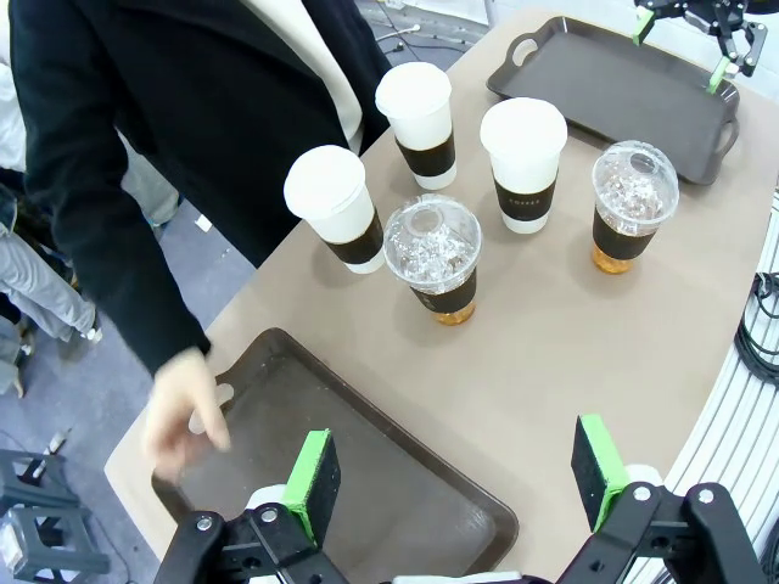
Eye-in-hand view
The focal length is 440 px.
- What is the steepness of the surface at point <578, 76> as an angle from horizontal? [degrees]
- 1°
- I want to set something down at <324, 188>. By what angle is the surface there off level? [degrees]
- 7°
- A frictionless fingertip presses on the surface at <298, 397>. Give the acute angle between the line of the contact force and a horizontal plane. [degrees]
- 89°
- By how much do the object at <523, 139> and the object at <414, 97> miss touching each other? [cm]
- 6.2 centimetres
